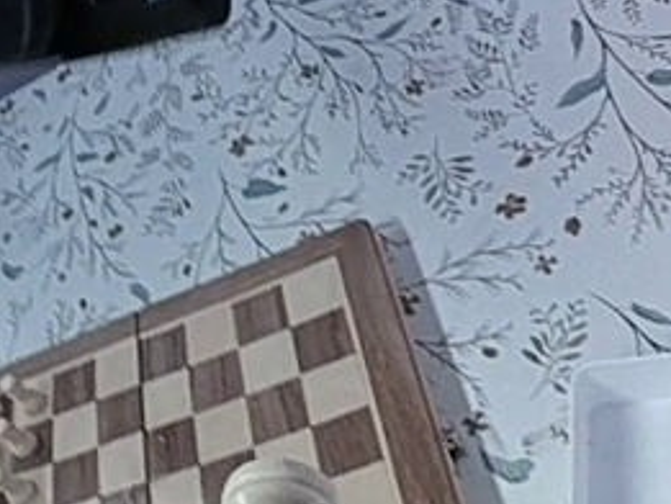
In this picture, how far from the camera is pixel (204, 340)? ~46.8 centimeters
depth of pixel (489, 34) ~56.6 centimeters
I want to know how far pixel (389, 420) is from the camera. ~40.0 centimeters
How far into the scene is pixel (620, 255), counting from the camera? ~43.1 centimeters
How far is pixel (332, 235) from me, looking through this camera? ~48.2 centimeters
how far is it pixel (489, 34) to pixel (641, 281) ~22.3 centimeters
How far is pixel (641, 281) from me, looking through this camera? ~41.8 centimeters
